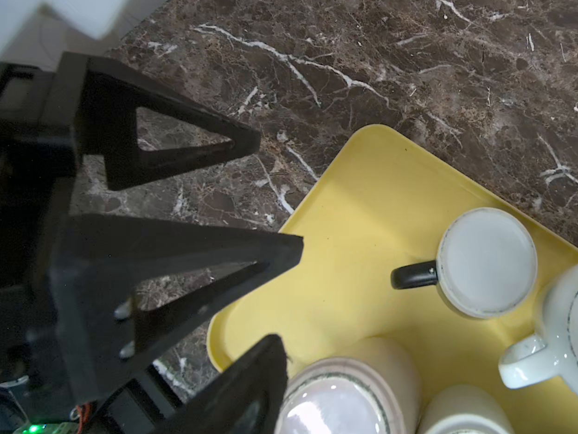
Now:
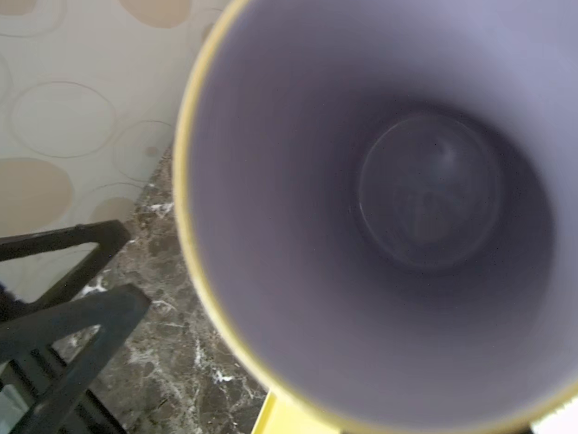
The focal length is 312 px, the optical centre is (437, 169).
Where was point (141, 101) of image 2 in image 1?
out of view
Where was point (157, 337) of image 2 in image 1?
hidden
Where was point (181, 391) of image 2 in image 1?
hidden
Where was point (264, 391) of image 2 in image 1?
hidden
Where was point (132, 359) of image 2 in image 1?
[92, 191]
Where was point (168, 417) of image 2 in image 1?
hidden
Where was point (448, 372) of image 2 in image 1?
moved
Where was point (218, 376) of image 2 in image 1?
hidden
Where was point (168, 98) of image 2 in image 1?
out of view
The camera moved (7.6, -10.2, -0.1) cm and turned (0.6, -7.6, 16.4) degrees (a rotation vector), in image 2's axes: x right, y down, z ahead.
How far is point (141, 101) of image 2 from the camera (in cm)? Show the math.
Same point in image 1: out of view, so can't triangulate
Estimated depth ≈ 52.0 cm
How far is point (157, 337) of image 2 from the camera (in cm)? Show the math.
Same point in image 1: hidden, so can't triangulate
Estimated depth ≈ 41.0 cm
